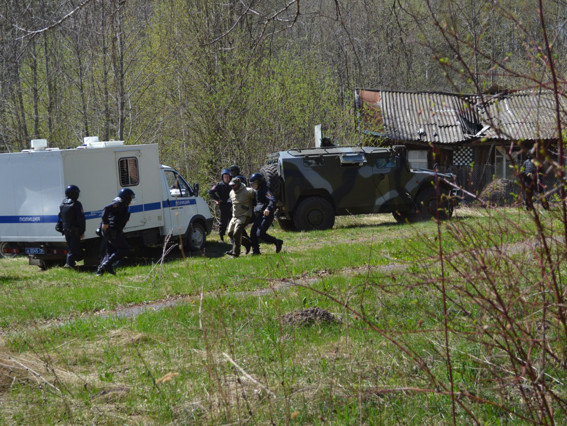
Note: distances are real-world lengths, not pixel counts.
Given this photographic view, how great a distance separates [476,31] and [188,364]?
3.32 meters

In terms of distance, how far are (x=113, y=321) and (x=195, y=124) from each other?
1314 cm

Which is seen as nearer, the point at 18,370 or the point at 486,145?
the point at 18,370

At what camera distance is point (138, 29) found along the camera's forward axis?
1765cm

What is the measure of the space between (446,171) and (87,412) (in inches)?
828

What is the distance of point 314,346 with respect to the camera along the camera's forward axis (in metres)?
5.00

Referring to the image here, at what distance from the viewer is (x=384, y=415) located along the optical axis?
3.61 meters

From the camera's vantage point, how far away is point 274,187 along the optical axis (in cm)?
1538

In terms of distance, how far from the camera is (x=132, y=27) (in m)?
17.3

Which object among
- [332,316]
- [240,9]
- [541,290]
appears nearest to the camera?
[541,290]

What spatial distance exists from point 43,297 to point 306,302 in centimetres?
390

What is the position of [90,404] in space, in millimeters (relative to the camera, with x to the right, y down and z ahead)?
(-1333, 1325, 3887)

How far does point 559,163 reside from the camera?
2105 mm

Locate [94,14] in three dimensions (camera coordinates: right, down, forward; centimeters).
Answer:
(-235, -246, 699)

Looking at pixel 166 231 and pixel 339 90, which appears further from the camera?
pixel 339 90

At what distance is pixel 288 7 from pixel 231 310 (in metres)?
3.24

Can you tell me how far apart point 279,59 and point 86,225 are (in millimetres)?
10723

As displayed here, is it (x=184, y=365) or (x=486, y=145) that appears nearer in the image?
(x=184, y=365)

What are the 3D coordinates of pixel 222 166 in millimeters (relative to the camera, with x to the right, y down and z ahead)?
(-2009, -1524, 18482)

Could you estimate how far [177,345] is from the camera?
5.24 meters

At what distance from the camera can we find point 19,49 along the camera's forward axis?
4.90m

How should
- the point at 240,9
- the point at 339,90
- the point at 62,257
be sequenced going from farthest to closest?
the point at 339,90 > the point at 62,257 > the point at 240,9

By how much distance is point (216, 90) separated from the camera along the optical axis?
18.4 metres
